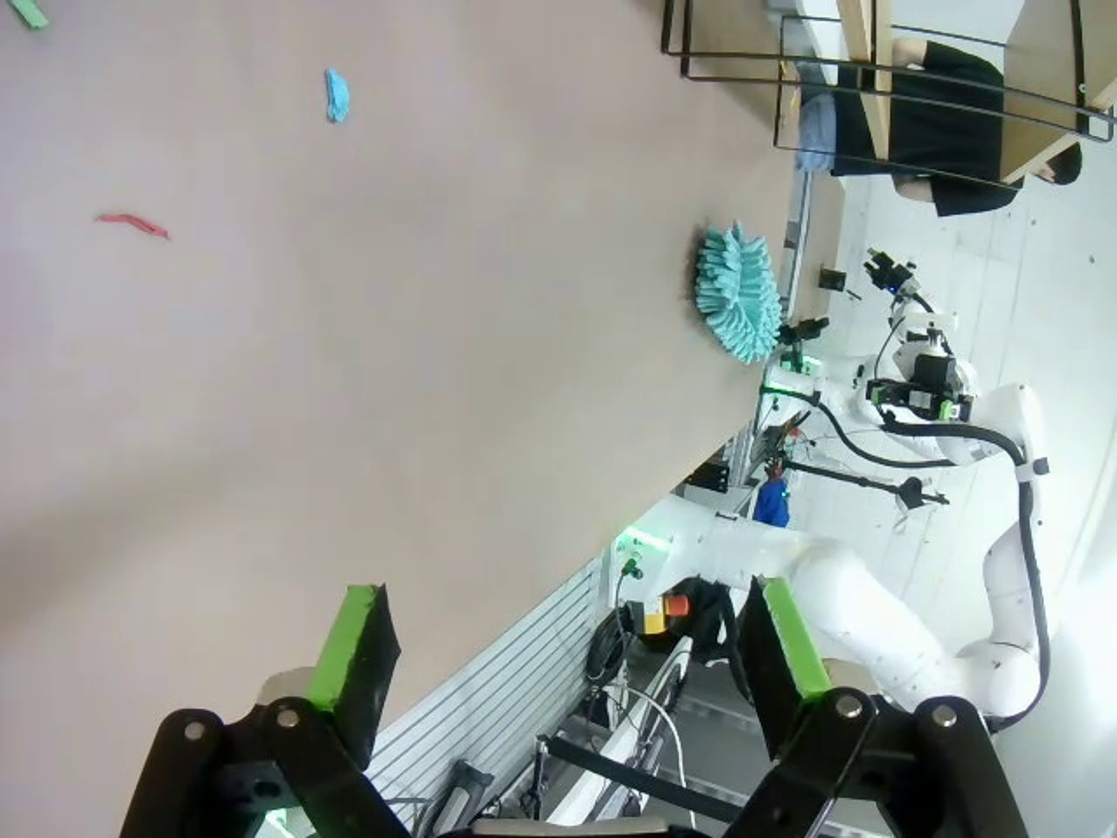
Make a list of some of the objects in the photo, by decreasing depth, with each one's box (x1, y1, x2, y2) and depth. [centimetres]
blue object: [696, 223, 782, 363], 61.0 cm
blue object: [325, 70, 349, 122], 20.4 cm
green block: [763, 578, 833, 702], 10.1 cm

